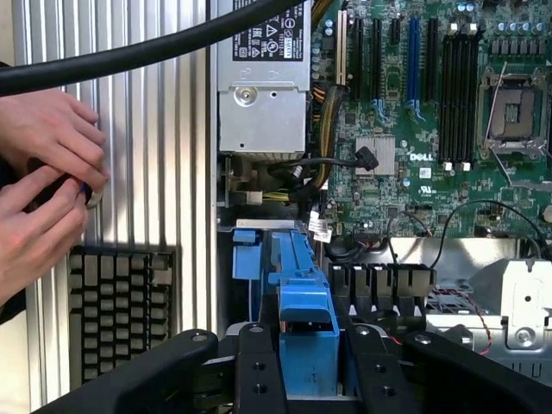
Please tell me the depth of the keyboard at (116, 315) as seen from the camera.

approx. 39.8 centimetres

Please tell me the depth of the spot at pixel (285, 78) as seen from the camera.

approx. 24.1 centimetres

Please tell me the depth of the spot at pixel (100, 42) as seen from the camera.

approx. 40.9 centimetres

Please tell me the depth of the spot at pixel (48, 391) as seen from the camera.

approx. 44.3 centimetres

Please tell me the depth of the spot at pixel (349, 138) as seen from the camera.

approx. 39.1 centimetres

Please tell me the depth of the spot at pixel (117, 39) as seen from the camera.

approx. 40.8 centimetres

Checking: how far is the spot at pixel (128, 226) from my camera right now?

approx. 42.7 centimetres

